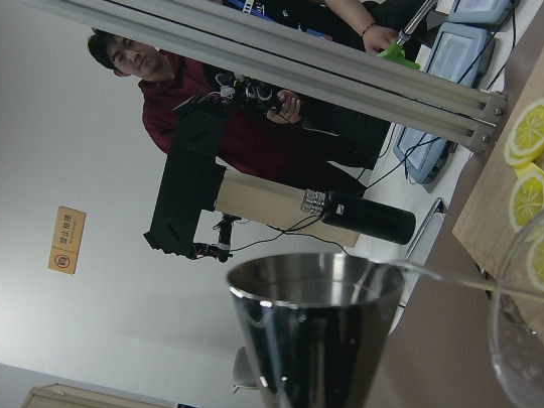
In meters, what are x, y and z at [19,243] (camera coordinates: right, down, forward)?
(-1.417, 0.220, 2.646)

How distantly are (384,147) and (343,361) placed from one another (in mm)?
1175

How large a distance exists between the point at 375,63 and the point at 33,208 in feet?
8.290

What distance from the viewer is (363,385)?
0.143 m

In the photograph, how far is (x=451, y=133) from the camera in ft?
1.757

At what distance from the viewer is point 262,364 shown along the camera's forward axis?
0.145 meters

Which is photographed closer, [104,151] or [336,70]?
[336,70]

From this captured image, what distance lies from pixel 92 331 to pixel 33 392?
773 millimetres

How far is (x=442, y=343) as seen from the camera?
1.742 ft

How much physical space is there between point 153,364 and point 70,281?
0.712m

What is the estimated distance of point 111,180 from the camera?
2.545 meters

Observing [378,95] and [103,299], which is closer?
[378,95]

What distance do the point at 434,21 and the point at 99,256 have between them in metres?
2.209

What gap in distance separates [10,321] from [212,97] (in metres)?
2.343

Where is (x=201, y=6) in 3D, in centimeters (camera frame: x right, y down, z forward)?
(-7.3, -20.5, 48.4)

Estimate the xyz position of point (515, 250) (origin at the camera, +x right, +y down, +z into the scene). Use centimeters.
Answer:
(7.5, 1.4, 14.4)

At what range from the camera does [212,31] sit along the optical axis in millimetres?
492

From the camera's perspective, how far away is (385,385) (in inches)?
25.20

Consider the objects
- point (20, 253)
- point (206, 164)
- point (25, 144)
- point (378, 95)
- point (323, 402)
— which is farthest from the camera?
point (20, 253)

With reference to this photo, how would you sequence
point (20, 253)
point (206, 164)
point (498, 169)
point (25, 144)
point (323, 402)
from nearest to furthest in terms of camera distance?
point (323, 402) < point (498, 169) < point (206, 164) < point (25, 144) < point (20, 253)

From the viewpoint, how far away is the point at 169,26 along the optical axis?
48.9 centimetres

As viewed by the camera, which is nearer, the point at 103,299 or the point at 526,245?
the point at 526,245

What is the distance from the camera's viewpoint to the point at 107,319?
9.166ft
